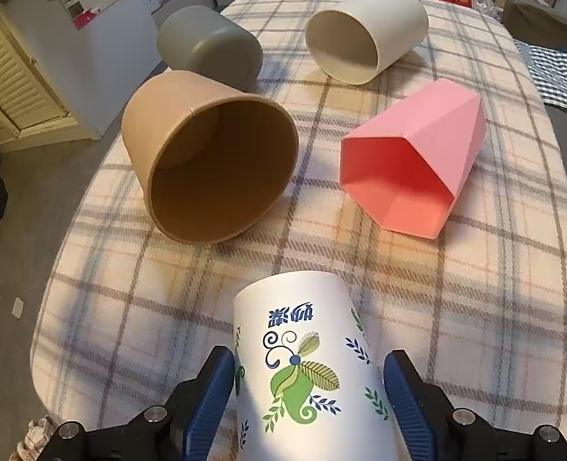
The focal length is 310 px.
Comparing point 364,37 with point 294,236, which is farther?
point 364,37

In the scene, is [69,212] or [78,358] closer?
[78,358]

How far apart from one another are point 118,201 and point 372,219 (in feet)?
0.615

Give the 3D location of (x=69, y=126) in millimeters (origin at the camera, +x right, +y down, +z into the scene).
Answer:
(-938, -485, 1079)

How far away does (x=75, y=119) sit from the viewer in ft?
3.311

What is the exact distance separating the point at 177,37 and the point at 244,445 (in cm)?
28.3

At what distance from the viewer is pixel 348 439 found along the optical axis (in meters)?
0.078

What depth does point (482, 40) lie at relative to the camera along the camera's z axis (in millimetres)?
264

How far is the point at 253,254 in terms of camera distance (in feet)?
0.596

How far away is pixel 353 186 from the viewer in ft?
0.580

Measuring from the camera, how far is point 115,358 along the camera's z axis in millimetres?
166

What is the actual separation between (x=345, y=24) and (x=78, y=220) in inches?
10.56

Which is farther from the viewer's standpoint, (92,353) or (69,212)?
(69,212)

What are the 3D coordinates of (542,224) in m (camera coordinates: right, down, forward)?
(0.173, -0.011, 0.158)

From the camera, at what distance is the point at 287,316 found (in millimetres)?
108

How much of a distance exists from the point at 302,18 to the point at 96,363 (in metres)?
0.398

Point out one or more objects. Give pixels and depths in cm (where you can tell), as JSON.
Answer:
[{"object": "tan cup", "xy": [208, 155], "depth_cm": 22.0}, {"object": "pink faceted cup", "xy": [411, 155]}, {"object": "white cup", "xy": [365, 34]}, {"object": "grey cup", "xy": [208, 44], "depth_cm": 19.9}]

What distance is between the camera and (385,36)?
0.190 metres
